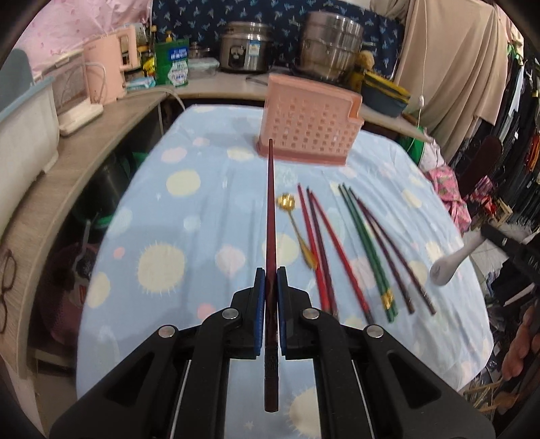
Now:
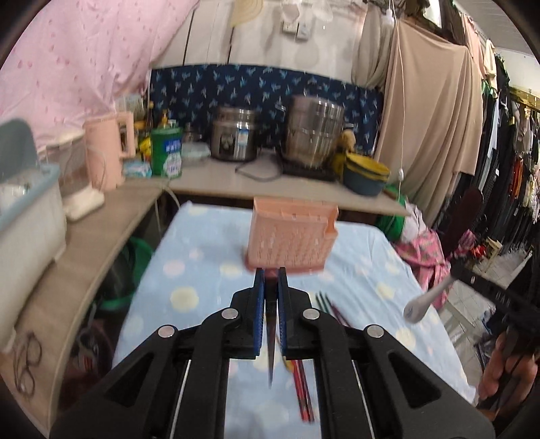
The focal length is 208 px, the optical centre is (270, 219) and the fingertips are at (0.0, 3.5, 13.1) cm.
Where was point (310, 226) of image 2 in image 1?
[333, 103]
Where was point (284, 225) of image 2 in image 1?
[304, 99]
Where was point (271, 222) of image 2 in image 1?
[289, 93]
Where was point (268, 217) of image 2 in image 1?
[285, 84]
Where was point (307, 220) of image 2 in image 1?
[331, 93]
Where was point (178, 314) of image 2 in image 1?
[174, 200]
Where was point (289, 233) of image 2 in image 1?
[309, 108]
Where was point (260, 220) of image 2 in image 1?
[276, 89]
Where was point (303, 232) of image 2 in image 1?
[324, 112]
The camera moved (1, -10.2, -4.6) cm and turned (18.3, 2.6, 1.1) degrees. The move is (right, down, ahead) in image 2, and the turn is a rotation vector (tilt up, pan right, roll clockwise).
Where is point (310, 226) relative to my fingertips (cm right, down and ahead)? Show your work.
In image 1: (333, 103)
Lens distortion: too large to triangulate
Depth ≈ 38.4 cm
Right of the camera = (x - centre x) * depth / focal length = (310 - 270) * 38.4 / 208 = 7.4 cm
Down from the camera = (y - centre y) * depth / focal length = (226 - 219) * 38.4 / 208 = 1.3 cm
From the fingertips = (right, down, depth) - fingertips = (7.4, 1.3, 38.4) - (0.0, 3.5, 13.1) = (7.4, -2.2, 25.3) cm
If I closed now, would that point be between the fingertips? no
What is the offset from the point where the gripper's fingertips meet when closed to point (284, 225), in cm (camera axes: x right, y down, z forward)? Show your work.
In image 1: (304, 99)
Lens distortion: too large to triangulate
Depth ≈ 37.3 cm
Right of the camera = (x - centre x) * depth / focal length = (284 - 270) * 37.3 / 208 = 2.5 cm
Down from the camera = (y - centre y) * depth / focal length = (225 - 219) * 37.3 / 208 = 1.1 cm
From the fingertips = (right, down, depth) - fingertips = (2.5, 1.1, 37.3) - (0.0, 3.5, 13.1) = (2.5, -2.4, 24.2) cm
If I closed now, would that point be between the fingertips? no
